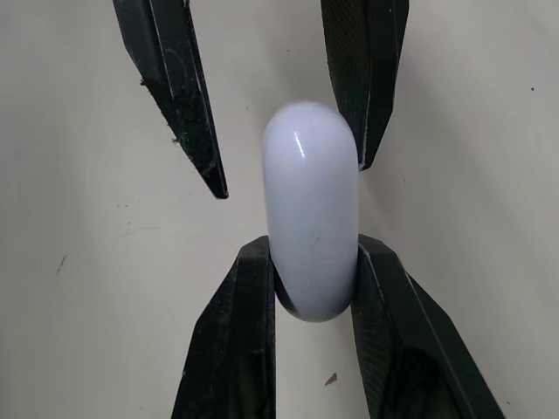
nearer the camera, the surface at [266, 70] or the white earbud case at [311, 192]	white earbud case at [311, 192]
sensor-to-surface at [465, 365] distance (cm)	5.8
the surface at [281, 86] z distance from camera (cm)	19.4
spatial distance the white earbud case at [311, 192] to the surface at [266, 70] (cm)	15.3
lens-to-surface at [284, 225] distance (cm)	7.1
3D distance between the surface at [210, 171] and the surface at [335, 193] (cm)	3.0
